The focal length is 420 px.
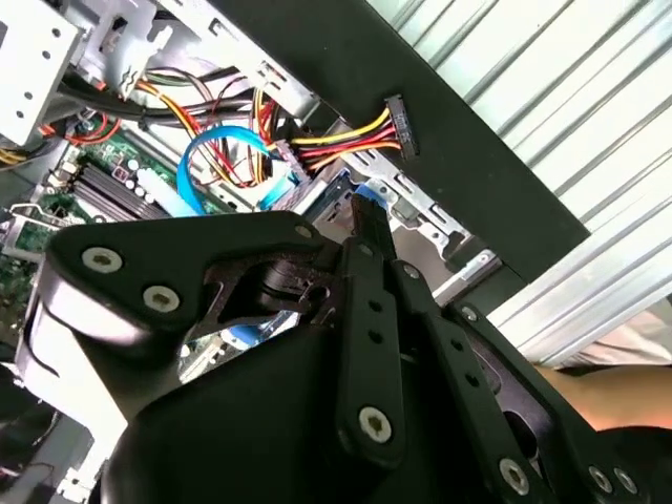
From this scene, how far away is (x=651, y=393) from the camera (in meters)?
0.472

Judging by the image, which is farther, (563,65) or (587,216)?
(587,216)

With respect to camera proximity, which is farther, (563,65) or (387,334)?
(563,65)

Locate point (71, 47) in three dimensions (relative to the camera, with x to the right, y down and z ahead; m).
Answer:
(-0.104, -0.081, 0.163)

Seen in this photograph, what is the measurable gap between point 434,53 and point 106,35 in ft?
0.736

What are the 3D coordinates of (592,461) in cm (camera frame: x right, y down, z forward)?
(5.3, 4.3, 8.4)

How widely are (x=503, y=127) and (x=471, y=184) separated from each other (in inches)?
7.76

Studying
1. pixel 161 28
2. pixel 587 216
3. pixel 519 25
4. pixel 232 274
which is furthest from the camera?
pixel 587 216

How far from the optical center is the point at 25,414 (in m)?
0.348

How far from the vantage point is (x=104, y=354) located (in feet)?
0.227

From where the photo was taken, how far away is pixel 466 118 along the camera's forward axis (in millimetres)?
163

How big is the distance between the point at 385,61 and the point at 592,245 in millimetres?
337

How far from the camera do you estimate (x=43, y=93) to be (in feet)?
0.560

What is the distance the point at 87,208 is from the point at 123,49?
158 millimetres

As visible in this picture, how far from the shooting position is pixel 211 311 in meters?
0.098

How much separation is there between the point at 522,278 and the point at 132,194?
300 mm

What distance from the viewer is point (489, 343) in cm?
11.3

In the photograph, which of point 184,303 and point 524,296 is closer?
point 184,303

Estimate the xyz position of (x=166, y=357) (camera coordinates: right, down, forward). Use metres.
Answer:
(-0.029, 0.019, 0.072)

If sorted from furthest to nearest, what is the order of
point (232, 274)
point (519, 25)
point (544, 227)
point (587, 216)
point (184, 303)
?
point (587, 216)
point (519, 25)
point (544, 227)
point (232, 274)
point (184, 303)

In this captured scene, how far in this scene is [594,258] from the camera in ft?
1.310

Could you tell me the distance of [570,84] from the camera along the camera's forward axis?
0.323 m

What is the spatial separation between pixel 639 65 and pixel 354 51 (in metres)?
0.290
